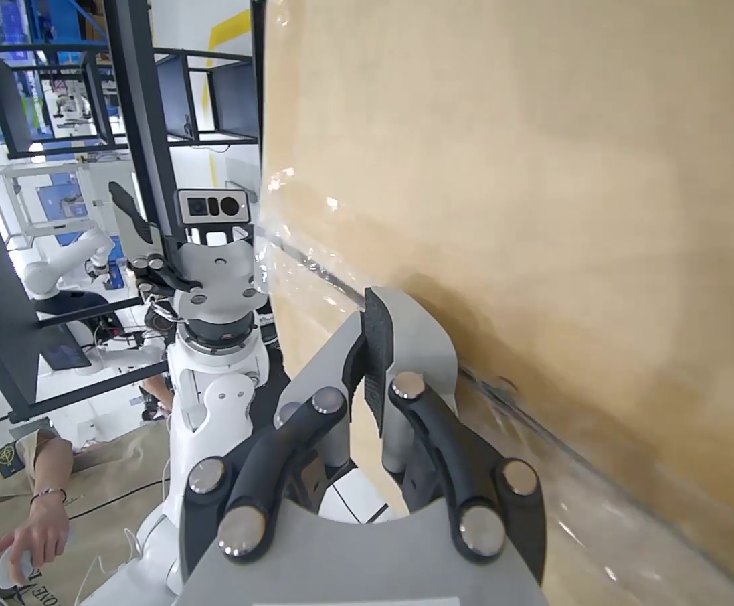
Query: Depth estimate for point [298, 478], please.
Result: Close to 7.6 cm.
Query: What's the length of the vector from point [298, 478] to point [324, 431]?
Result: 1.1 cm or so.
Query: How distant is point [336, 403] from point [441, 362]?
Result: About 3.3 cm.
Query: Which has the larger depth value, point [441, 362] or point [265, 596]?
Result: Point [441, 362], by depth.
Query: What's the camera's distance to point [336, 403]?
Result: I'd estimate 8.3 cm.
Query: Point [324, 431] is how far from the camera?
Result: 7.9 cm from the camera.
